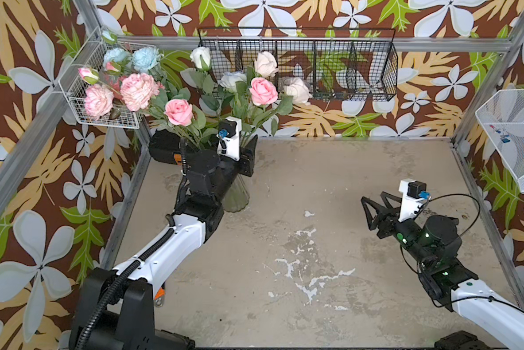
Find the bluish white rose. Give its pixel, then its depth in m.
(228, 80), 0.814 m
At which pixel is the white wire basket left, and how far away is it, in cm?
(108, 84), 63.2 cm
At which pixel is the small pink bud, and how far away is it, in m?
(89, 75), 0.583 m
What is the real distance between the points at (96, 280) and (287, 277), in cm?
55.2
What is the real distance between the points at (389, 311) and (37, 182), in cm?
89.5
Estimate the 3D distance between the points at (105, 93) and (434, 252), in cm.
70.7
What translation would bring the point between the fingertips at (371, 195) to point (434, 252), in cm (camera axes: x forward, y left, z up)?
-16.7, -7.9, -9.8
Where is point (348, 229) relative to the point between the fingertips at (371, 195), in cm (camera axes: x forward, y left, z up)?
18.8, 2.2, -11.5
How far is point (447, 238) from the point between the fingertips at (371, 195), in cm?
22.6
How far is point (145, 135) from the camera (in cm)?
122.2
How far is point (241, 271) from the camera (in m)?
0.91
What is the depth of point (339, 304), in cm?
85.7
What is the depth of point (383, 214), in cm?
70.7
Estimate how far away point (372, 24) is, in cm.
92.3
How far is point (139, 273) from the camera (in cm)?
46.4
